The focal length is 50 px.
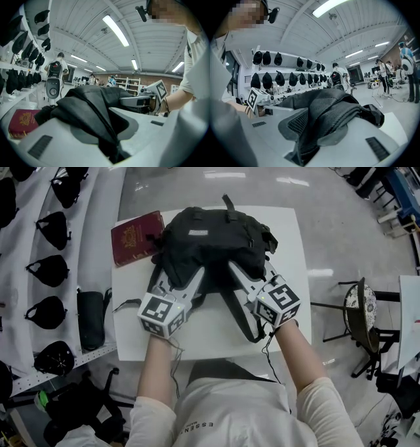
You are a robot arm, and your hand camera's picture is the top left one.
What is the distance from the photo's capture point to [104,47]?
225.6 cm

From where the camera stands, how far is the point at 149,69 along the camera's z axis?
10.175 ft

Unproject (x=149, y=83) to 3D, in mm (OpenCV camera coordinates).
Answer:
(3503, 5, 3139)

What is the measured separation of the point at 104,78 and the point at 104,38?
3.696 metres

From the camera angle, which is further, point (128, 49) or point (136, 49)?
point (128, 49)

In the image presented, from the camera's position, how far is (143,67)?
121.22 inches

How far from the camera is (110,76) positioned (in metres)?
4.852

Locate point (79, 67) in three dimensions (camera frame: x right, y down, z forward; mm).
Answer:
(-2628, -1670, 4584)

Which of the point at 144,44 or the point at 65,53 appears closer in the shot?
the point at 144,44

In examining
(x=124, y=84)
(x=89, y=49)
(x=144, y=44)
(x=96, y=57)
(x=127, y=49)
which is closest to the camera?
(x=144, y=44)

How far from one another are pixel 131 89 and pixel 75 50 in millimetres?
5110

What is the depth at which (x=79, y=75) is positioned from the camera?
491.7cm

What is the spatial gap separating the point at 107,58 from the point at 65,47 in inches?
114.16

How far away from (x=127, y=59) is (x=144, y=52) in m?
1.187

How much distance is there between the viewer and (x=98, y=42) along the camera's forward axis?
76.91 inches

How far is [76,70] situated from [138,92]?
5.984 m

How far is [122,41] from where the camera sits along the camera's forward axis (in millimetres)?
1284

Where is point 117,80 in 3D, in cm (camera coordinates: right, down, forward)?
(128.3, -31.3, 469.7)

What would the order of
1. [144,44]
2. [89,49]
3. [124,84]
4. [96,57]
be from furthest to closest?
[124,84] > [96,57] > [89,49] > [144,44]

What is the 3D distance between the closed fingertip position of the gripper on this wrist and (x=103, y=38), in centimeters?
248.8

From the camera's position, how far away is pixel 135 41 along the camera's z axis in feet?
4.045

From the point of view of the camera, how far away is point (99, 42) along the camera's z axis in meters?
1.936

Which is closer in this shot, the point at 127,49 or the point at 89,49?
the point at 127,49

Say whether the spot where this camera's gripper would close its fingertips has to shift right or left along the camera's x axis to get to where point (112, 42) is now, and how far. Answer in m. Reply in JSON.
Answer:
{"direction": "right", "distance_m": 0.343}

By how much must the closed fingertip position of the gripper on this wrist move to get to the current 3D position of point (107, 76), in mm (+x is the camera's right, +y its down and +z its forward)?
(303, -780, 4856)

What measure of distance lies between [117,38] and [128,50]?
897 millimetres
